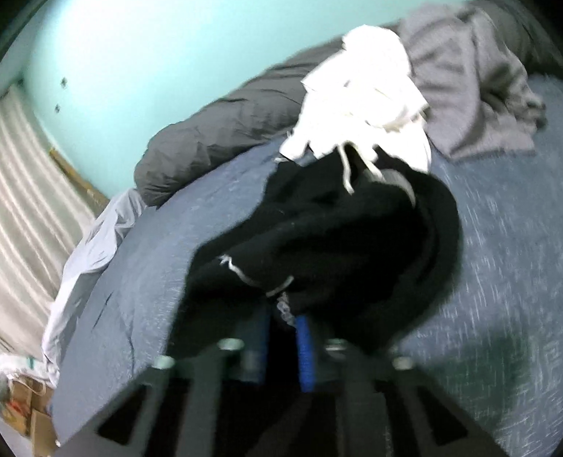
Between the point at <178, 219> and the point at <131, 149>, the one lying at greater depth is the point at <131, 149>.
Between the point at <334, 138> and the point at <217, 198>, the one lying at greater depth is the point at <217, 198>.
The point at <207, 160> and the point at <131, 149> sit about 836 millimetres from each other.
